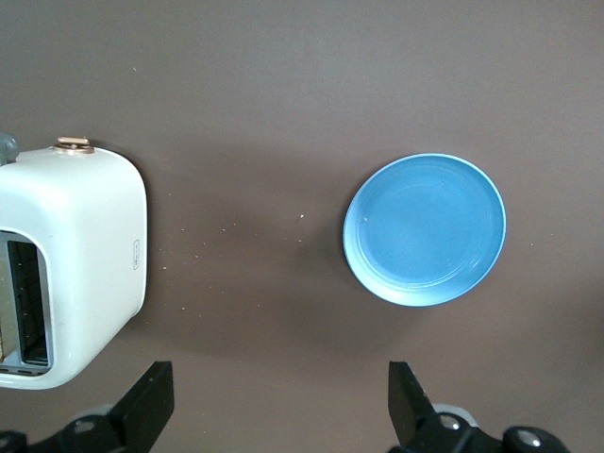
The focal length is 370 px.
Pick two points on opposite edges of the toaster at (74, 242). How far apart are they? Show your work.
Physical size ≈ 24.8 cm
Edge pixels: (74, 139), (74, 377)
Apparent size = 377 - 139 = 238 px
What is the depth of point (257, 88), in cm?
42.2
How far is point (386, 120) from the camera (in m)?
0.431
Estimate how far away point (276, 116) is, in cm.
43.1
